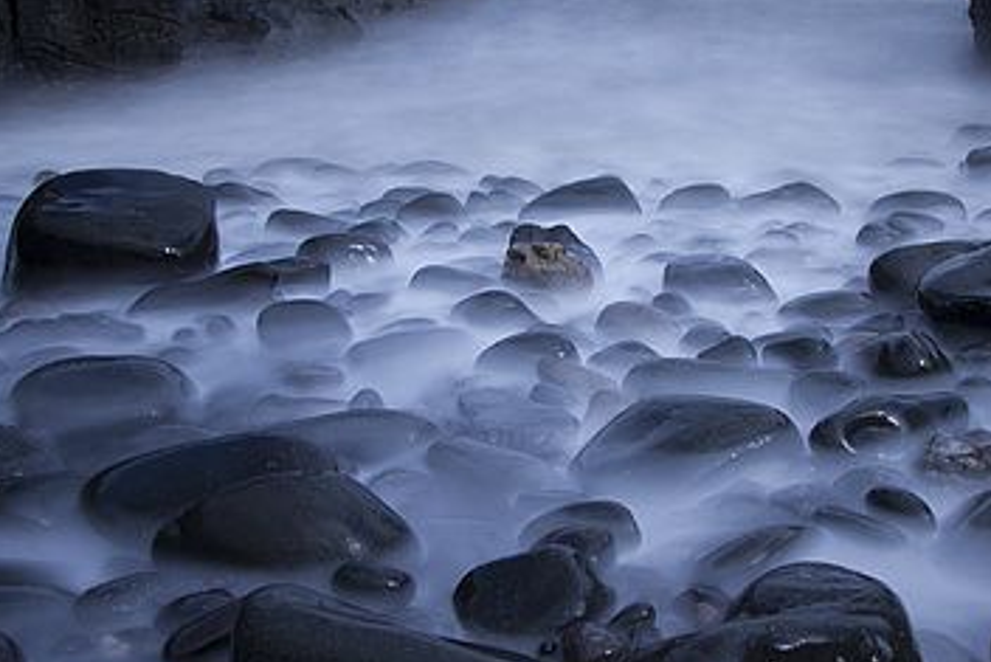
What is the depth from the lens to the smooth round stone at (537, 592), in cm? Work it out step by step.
Opposite edges: (454, 617), (598, 576)
Actual span across the view ≈ 27.1 cm
Span in pixels = √((598 − 454)² + (617 − 576)²) = 150 px
Focal length ≈ 1190 px
Depth = focal length × actual span / span in pixels = 1190 × 27.1 / 150 = 215.0 cm
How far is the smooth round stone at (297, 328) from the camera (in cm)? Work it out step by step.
Opposite edges: (255, 328), (351, 328)
Actual span across the view ≈ 29.3 cm
Span in pixels = 351 − 255 = 96 px
Depth = focal length × actual span / span in pixels = 1190 × 29.3 / 96 = 363.2 cm
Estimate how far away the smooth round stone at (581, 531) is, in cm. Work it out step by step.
Opposite edges: (529, 523), (641, 543)
Actual span across the view ≈ 23.2 cm
Span in pixels = √((641 − 529)² + (543 − 523)²) = 114 px
Depth = focal length × actual span / span in pixels = 1190 × 23.2 / 114 = 242.2 cm
